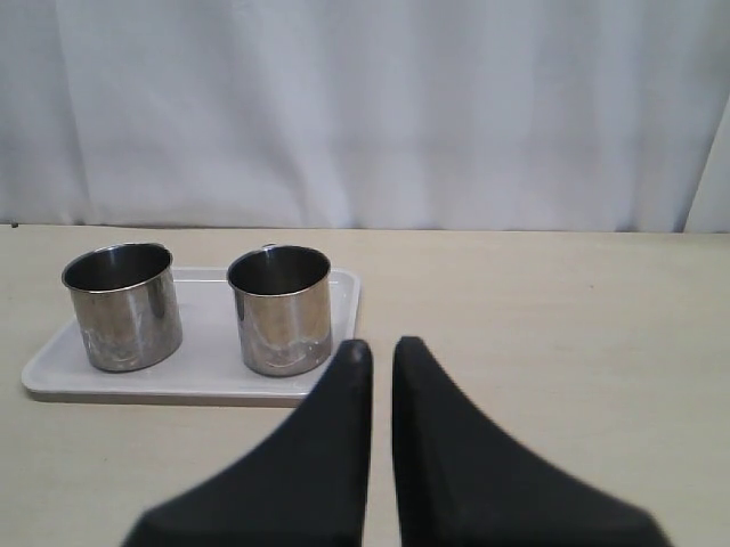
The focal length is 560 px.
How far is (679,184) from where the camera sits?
68.1cm

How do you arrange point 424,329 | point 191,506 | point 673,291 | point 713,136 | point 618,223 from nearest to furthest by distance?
point 191,506 → point 424,329 → point 673,291 → point 713,136 → point 618,223

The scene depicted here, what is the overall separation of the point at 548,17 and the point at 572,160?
167mm

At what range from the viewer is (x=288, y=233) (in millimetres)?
738

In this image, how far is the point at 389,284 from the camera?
0.610 meters

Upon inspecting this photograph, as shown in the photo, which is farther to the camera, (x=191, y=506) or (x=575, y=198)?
(x=575, y=198)

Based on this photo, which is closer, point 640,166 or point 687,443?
point 687,443

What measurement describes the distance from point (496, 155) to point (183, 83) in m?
0.380

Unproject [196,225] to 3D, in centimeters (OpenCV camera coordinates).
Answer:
(-22.5, -3.4, 75.7)

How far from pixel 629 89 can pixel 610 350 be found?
30.6 cm

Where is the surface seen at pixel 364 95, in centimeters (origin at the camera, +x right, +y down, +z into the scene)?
(0.0, -18.0, 65.2)

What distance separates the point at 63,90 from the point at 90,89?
0.034 m

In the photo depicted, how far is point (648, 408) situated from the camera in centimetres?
43.2

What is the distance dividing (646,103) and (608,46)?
81 mm

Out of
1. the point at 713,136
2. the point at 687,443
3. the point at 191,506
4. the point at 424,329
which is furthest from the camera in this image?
the point at 713,136

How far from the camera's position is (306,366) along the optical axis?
1.540 ft

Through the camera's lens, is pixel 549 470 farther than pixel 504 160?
No

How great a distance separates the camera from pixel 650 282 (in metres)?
0.606

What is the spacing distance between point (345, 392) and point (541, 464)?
3.2cm

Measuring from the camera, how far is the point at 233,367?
0.481m

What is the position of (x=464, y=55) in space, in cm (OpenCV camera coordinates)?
(11.1, -21.5, 62.2)

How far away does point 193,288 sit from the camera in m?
0.606

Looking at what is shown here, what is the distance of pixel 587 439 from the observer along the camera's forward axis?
1.329ft
